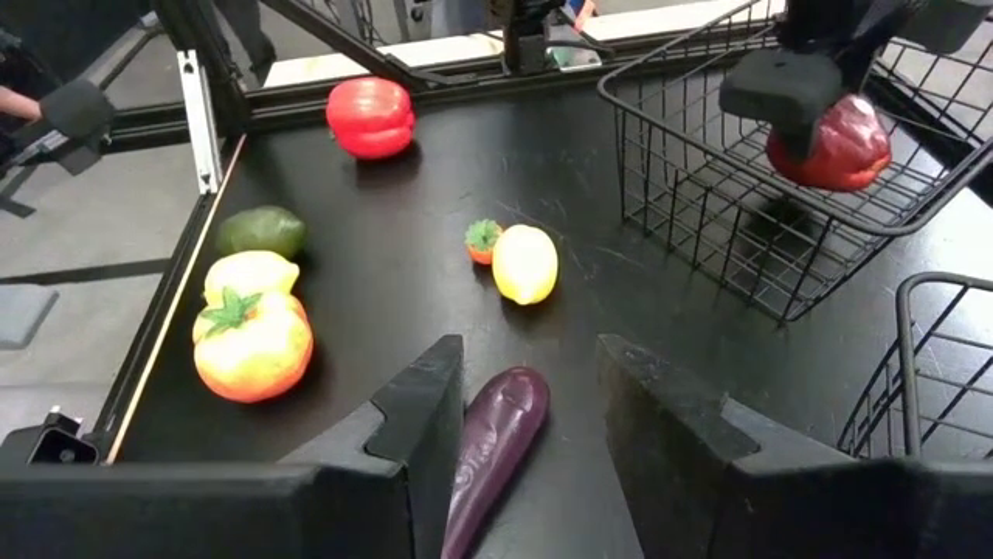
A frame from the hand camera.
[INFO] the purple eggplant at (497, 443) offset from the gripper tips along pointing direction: 141 millimeters
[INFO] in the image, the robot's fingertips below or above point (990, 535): above
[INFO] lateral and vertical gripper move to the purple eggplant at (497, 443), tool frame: 9 millimeters left / 134 millimeters down
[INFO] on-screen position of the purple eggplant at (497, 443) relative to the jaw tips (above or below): below
